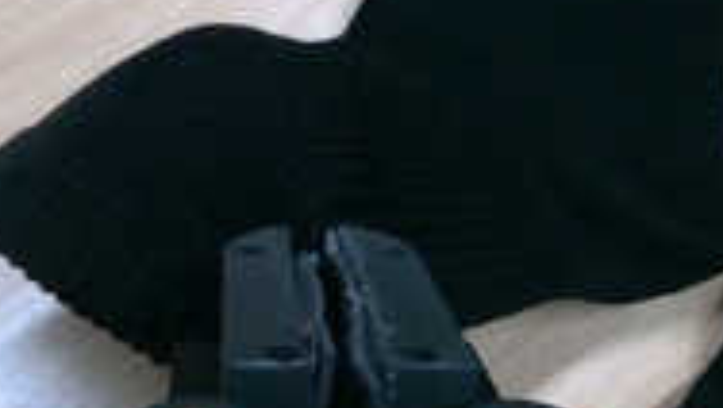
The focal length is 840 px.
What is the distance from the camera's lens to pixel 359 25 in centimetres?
19.4

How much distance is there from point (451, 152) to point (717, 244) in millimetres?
55

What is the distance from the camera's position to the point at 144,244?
11.8 cm

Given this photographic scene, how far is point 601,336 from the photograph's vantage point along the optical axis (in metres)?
0.169

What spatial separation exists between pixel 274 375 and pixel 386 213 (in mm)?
69

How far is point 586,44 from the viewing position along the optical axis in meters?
0.201

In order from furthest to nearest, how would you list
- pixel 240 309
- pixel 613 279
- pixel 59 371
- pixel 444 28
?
pixel 444 28
pixel 613 279
pixel 59 371
pixel 240 309

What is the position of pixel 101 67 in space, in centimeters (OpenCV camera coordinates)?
(-5.7, -3.0, 18.0)

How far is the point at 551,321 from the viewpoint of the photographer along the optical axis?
16.9 centimetres

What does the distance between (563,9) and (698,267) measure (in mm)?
68

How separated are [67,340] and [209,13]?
0.083 meters

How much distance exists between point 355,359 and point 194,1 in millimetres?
130

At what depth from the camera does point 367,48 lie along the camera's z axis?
0.191 m

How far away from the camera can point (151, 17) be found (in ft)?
0.619

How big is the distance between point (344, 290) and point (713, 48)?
143 millimetres

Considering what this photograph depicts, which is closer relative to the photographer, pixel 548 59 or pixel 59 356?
pixel 59 356

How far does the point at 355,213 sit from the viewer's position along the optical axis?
0.139 m

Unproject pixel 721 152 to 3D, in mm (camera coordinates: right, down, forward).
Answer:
(75, -11, 192)

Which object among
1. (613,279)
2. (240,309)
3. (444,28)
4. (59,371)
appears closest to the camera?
(240,309)

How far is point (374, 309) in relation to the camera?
0.089 meters

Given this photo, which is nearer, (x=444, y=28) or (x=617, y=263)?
(x=617, y=263)

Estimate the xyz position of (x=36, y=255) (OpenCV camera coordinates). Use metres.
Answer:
(-0.047, 0.007, 0.115)
